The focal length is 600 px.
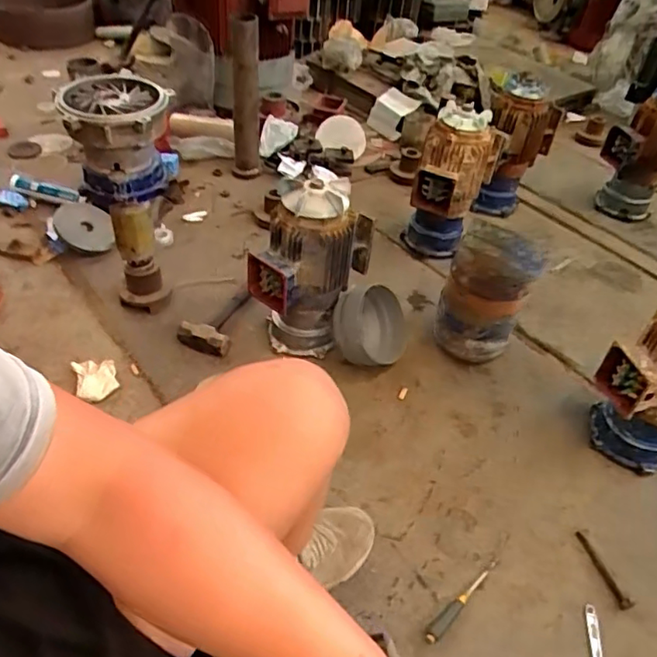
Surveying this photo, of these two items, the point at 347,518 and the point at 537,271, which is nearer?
the point at 347,518

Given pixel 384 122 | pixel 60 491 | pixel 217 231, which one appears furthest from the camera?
pixel 384 122

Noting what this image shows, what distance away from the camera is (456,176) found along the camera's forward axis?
1.512 meters

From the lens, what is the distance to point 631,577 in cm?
102.3

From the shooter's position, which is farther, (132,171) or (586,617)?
(132,171)

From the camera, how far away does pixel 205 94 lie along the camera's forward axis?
2.331 metres

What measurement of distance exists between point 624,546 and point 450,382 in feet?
1.527

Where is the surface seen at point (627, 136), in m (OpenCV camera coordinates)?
(0.885, -0.568, 1.771)

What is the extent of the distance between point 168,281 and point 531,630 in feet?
3.814

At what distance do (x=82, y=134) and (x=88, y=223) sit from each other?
1.811 ft

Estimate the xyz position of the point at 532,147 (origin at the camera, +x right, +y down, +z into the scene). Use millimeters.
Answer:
(598, -529, 1753)

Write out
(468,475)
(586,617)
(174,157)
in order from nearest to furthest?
(586,617), (468,475), (174,157)

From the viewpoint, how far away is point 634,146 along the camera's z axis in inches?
69.18

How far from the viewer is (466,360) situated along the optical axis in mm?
1381

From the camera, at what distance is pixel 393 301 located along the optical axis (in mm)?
1395

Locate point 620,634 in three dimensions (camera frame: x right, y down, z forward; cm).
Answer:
(47.8, 49.9, 96.4)

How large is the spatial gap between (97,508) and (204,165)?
179.5cm

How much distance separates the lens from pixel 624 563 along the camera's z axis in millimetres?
1037

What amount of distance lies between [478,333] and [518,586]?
21.21 inches

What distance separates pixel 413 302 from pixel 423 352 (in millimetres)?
172

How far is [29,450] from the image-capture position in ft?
1.103

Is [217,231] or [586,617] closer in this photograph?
[586,617]

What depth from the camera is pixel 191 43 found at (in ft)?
7.439
